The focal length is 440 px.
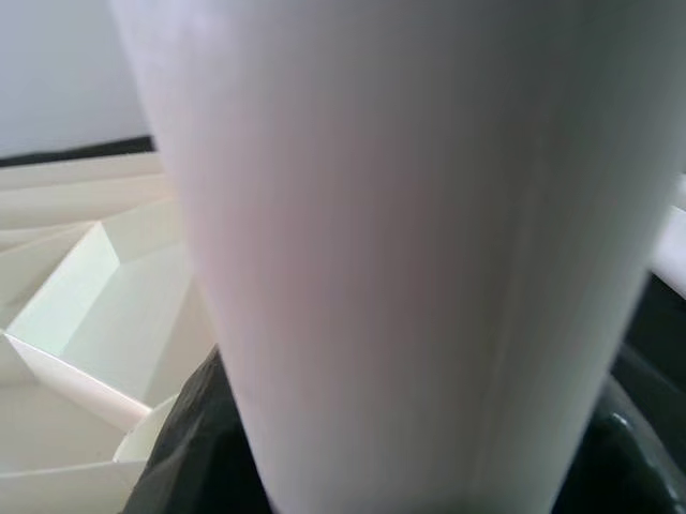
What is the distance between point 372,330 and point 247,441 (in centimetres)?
2.9

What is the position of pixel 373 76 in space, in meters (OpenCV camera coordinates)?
(0.003, -0.016, 0.041)

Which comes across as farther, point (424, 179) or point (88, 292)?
point (88, 292)

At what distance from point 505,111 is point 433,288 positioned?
1.9 centimetres

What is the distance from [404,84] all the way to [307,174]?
0.042ft

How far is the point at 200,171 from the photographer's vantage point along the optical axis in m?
0.05

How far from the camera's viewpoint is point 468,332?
51 mm

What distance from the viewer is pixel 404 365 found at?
52mm

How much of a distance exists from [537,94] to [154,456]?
0.07 m

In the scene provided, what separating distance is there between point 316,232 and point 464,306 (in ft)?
0.06

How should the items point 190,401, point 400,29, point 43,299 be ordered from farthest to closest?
point 43,299 > point 190,401 > point 400,29

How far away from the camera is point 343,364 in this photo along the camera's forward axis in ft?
0.17

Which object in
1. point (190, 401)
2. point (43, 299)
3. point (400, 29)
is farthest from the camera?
point (43, 299)

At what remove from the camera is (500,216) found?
45mm

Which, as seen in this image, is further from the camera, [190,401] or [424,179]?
[190,401]

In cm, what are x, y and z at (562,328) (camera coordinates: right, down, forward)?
(2.8, 1.0, 5.5)

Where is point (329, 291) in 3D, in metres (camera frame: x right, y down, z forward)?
(-0.002, 0.005, 0.049)

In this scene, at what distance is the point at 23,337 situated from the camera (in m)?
0.22

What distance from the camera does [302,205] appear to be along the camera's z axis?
46mm

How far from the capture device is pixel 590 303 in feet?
0.20

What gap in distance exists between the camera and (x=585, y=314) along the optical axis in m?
0.06

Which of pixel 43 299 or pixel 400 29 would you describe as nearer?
pixel 400 29
